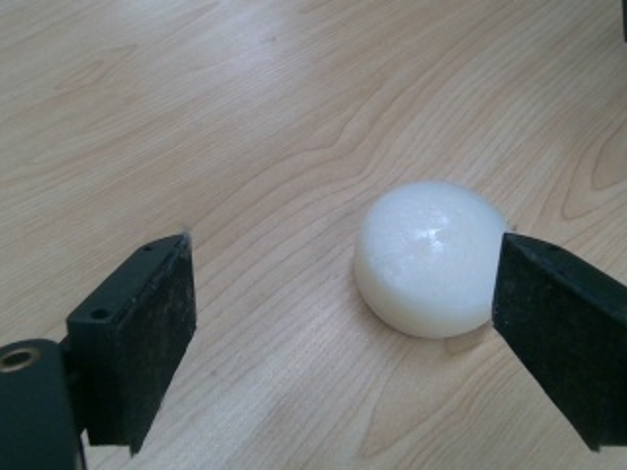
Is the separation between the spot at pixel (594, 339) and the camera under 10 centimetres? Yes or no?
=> yes
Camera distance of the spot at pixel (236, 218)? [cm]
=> roughly 21.9 centimetres
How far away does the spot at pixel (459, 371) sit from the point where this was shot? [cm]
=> roughly 18.1 centimetres
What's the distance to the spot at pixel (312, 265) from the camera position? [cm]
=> roughly 20.6 centimetres
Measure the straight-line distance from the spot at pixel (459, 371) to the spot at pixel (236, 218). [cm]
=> roughly 12.7 centimetres
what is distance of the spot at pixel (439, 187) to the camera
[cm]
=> roughly 18.5 centimetres
